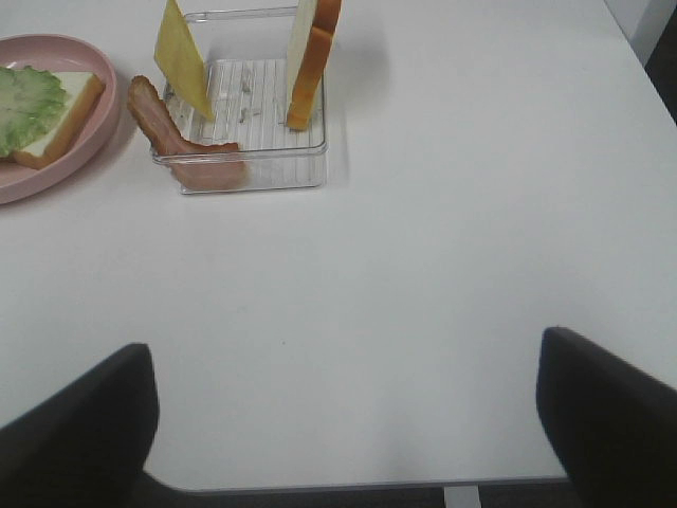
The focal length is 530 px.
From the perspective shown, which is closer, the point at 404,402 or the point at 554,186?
the point at 404,402

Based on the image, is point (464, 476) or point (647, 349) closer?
point (464, 476)

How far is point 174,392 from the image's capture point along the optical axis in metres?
0.343

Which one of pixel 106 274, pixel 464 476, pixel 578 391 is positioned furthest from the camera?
pixel 106 274

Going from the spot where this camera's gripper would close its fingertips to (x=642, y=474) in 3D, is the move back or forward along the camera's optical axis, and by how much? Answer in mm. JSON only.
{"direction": "back", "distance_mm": 36}

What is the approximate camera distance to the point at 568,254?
38.9 cm

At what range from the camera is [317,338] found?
36.0 centimetres

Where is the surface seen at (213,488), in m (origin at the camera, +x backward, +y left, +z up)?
(-0.310, 0.073, -0.148)

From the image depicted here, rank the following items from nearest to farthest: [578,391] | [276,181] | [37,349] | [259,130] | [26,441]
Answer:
[26,441] → [578,391] → [37,349] → [276,181] → [259,130]

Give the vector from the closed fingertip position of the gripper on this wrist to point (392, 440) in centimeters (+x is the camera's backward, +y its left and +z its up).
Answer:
(-19.9, -3.3, -9.3)

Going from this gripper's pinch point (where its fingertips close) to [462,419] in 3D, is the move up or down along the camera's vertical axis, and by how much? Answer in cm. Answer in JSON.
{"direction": "down", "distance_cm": 8.2}

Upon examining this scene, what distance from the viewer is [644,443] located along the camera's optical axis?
0.083 metres

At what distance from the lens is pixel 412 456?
12.37 inches

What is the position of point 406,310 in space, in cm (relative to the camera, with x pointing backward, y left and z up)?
(-36.8, -4.8, -5.3)

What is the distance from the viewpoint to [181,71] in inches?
18.08

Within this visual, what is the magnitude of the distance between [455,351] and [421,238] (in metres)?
0.092

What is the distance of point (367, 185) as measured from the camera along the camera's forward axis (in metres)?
0.435

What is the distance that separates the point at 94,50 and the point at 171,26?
10.2cm

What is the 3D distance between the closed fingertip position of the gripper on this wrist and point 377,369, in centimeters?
23.3

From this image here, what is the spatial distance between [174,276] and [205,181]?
0.271 ft

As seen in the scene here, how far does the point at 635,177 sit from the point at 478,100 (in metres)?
0.147

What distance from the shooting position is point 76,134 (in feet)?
1.533

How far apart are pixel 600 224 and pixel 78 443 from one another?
0.399m

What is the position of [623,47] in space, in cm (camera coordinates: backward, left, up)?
(-52.1, -27.9, 18.3)

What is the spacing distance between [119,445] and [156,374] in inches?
10.50

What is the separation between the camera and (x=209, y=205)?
0.430m

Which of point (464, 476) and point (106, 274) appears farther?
point (106, 274)
